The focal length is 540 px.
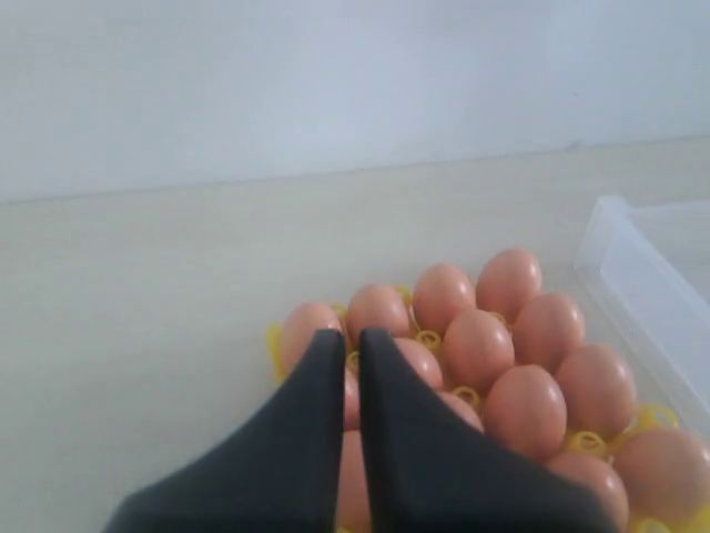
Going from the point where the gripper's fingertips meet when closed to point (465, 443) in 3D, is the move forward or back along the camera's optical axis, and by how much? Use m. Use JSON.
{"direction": "back", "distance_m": 0.048}

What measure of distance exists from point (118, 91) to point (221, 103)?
99 mm

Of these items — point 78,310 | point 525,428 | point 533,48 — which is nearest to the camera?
point 525,428

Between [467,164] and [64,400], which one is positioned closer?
[64,400]

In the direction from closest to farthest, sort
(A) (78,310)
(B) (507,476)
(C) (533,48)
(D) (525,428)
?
(B) (507,476) → (D) (525,428) → (A) (78,310) → (C) (533,48)

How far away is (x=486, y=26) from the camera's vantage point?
56.4 centimetres

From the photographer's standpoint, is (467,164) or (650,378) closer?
(650,378)

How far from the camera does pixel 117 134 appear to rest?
57.6 cm

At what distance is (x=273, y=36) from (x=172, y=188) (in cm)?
20.8

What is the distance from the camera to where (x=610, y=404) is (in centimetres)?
31.3

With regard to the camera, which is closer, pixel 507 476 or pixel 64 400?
pixel 507 476

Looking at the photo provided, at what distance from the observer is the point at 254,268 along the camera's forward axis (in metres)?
0.511

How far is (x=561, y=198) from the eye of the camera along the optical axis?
60.8cm

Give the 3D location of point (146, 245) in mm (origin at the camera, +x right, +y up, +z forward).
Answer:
(-201, -4, 536)

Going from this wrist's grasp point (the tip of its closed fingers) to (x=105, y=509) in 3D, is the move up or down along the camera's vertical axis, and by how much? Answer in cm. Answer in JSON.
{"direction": "down", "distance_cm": 12.5}

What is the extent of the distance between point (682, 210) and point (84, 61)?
527 mm

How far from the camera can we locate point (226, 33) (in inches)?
20.66

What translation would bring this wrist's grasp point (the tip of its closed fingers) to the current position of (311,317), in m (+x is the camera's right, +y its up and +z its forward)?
(-0.030, -0.020, 0.259)

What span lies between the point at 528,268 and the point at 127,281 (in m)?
0.344

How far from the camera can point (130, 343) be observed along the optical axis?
0.431 meters

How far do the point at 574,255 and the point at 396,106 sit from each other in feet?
0.814

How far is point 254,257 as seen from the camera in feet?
1.725

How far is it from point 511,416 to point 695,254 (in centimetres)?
23.5

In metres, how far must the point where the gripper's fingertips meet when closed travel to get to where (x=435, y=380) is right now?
0.213

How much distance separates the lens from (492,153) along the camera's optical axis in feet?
2.206

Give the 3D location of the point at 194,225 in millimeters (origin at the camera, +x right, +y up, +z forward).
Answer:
(-163, 17, 566)

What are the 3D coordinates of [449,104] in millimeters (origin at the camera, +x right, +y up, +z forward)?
(110, 155, 620)
